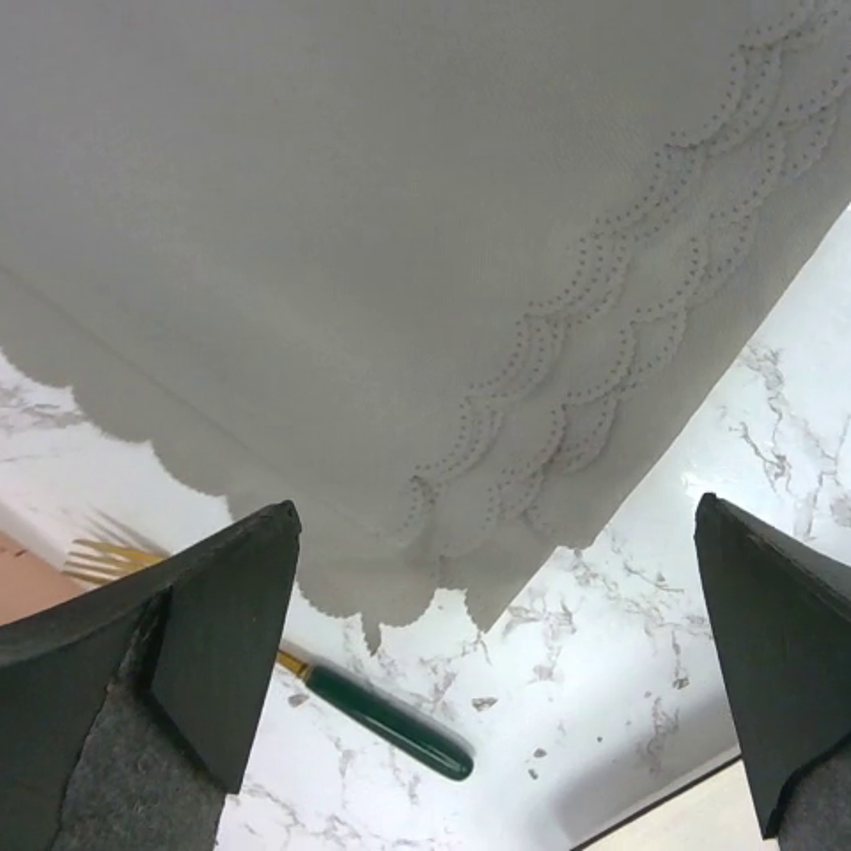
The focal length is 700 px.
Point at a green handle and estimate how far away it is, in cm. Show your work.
Pixel: (378, 713)
Opposite edges: (312, 669), (470, 772)
Size in the image = sqrt((470 - 312)^2 + (772 - 669)^2) = 189 px
Real size: about 8.1 cm
Depth = focal length * real size / size in the image = 700 * 8.1 / 189 = 30.0 cm
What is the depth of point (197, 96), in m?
0.228
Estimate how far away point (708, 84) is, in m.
0.205
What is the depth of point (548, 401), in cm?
24.4
